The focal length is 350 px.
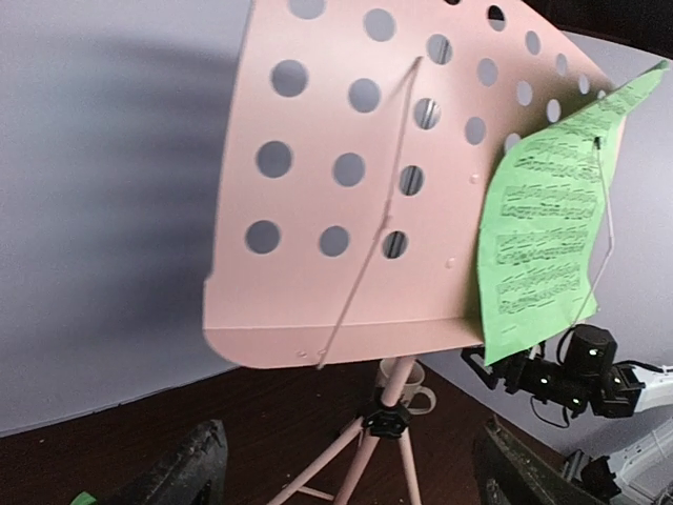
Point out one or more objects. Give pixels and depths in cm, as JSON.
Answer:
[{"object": "desk", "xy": [347, 210], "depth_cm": 20.4}]

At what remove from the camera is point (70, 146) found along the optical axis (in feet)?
1.191

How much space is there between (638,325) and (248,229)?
2.672 feet

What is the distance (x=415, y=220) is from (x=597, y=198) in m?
0.241

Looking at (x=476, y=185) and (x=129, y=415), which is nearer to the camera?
(x=476, y=185)

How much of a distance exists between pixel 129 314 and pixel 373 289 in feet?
1.625

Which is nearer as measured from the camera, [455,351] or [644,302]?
[644,302]

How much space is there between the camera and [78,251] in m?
0.426

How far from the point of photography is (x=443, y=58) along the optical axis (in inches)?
7.34

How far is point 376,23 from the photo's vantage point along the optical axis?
0.164 m

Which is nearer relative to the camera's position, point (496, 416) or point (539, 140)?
point (539, 140)

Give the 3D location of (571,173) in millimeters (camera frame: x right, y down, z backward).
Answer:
(208, -83, -275)

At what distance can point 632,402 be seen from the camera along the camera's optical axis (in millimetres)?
369

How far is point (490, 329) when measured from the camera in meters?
0.256

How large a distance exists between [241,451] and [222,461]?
0.565m

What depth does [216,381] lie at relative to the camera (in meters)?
0.702

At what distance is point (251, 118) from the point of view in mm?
162

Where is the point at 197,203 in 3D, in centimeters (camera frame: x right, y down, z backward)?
(-24.8, -9.8, -54.7)
